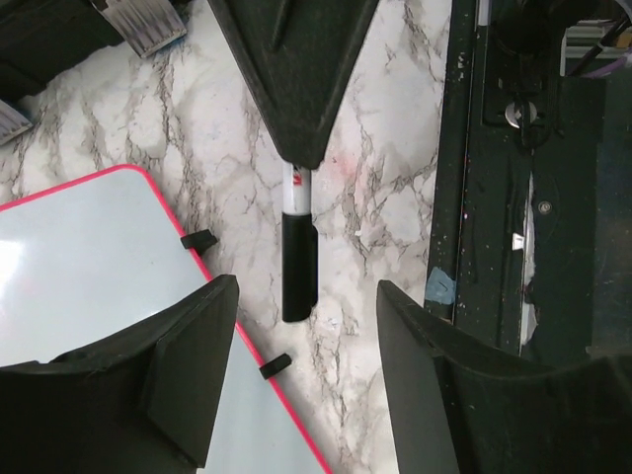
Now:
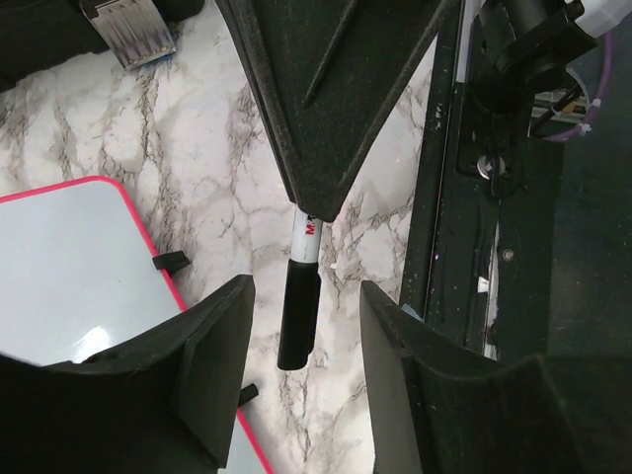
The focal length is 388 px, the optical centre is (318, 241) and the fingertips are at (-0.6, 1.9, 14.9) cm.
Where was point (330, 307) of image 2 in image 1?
[357, 275]
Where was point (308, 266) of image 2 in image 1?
[301, 218]
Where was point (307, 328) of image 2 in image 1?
[308, 282]
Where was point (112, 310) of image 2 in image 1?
[147, 292]
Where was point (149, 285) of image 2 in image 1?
[180, 265]
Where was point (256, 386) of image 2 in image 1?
[289, 356]
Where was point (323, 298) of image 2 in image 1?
[348, 265]
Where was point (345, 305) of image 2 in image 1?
[372, 272]
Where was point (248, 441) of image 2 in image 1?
[284, 409]
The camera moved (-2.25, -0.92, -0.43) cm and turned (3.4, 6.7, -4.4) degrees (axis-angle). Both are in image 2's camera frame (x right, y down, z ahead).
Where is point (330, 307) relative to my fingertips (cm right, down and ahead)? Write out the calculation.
Same point in image 1: (357, 275)
Lens distortion: small
With the camera's turn undone = (357, 275) rotated by (-3.4, -6.7, 4.4) degrees = (308, 299)
Parallax in x = 308 − 330 = -22 px
Pixels from centre = 308 − 318 = -10 px
Depth = (focal length × move right − pixels from centre × move ahead) / parallax = (388 × (-2.25) − (-10) × (-0.43)) / (-22) = (-873 − 4.3) / (-22) = -877.3 / (-22) = 39.9 cm
Right of the camera = (x − centre x) × depth / focal length = (330 − 318) × 39.9 / 388 = 1.2 cm
Down from the camera = (y − centre y) × depth / focal length = (307 − 241) × 39.9 / 388 = 6.8 cm
Offset = (right, down, depth) − fingertips = (1.2, 6.8, 39.9) − (-0.6, 1.9, 14.9) = (1.8, 4.9, 25.0) cm
Would the fingertips close on that exact spot? no
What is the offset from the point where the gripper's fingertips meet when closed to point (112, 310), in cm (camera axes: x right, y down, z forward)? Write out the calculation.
Same point in image 1: (147, 292)
Lens distortion: small
With the camera's turn undone = (147, 292) rotated by (-3.4, -6.7, 4.4) degrees = (83, 303)
Parallax in x = 83 − 112 = -29 px
Pixels from centre = 83 − 318 = -235 px
Depth = (focal length × move right − pixels from centre × move ahead) / parallax = (388 × (-2.25) − (-235) × (-0.43)) / (-29) = (-873 − 101.05) / (-29) = -974.05 / (-29) = 33.6 cm
Right of the camera ≈ -18.1 cm
Down from the camera ≈ 6.0 cm
Offset = (right, down, depth) − fingertips = (-18.1, 6.0, 33.6) − (-0.6, 1.9, 14.9) = (-17.5, 4.1, 18.7) cm
Would the fingertips close on that exact spot? no
